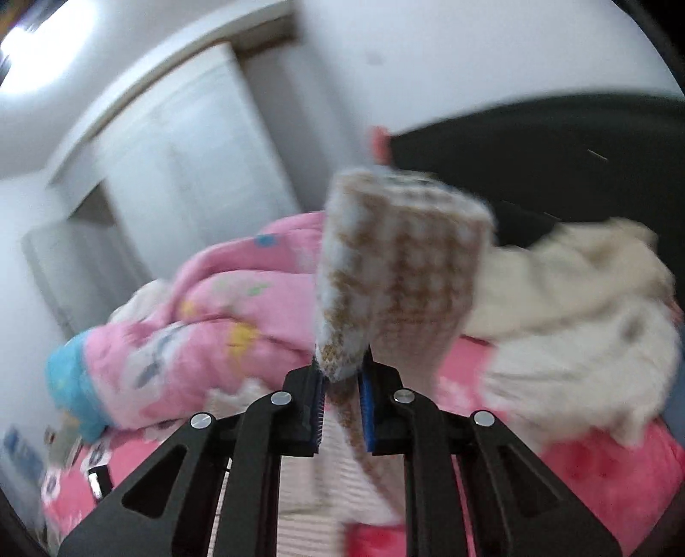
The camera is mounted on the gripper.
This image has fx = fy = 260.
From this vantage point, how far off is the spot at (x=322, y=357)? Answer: 9.4 centimeters
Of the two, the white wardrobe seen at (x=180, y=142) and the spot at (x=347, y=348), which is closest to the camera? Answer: the spot at (x=347, y=348)
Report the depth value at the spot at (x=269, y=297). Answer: 51.7 centimeters
